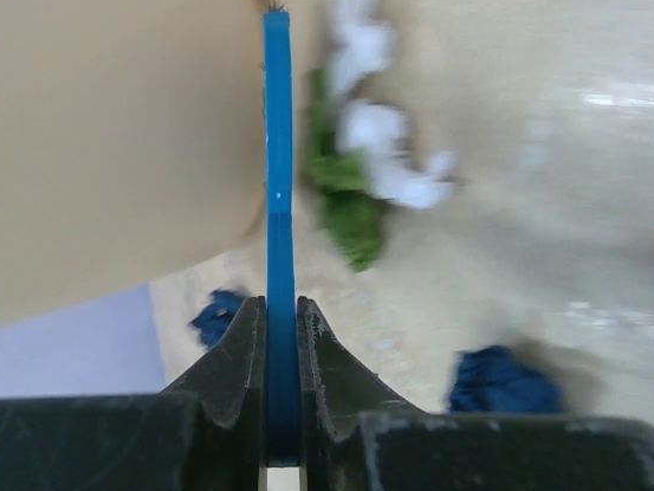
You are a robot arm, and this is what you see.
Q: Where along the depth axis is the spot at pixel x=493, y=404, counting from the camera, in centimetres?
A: 16.1cm
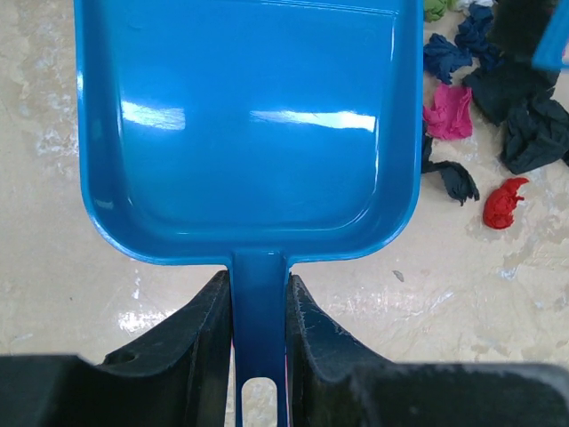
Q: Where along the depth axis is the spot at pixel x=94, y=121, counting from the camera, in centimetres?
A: 12.8cm
